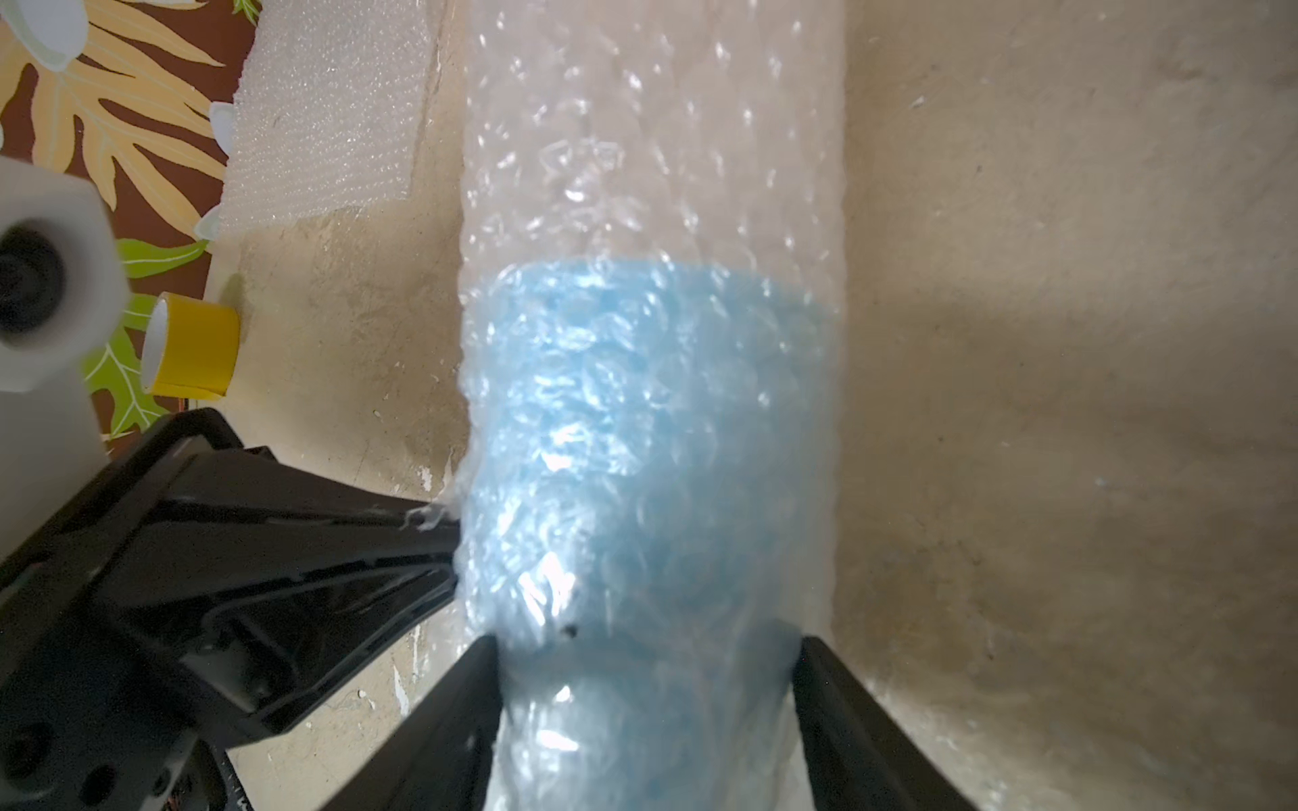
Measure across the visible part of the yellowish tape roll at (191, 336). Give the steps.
True span ~ 8.5 cm
Opposite edges: (182, 396), (198, 300)
Span in pixels = sqrt((198 - 182)**2 + (396 - 300)**2) = 97 px
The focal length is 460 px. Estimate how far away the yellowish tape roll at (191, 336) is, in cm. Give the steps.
Depth = focal length * true span / span in pixels = 460 * 8.5 / 97 = 40.3 cm
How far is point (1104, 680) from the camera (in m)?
0.099
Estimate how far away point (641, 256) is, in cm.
7.7
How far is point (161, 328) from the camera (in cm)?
44.4
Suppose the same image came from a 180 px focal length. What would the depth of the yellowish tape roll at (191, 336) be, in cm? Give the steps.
Depth = focal length * true span / span in pixels = 180 * 8.5 / 97 = 15.8 cm
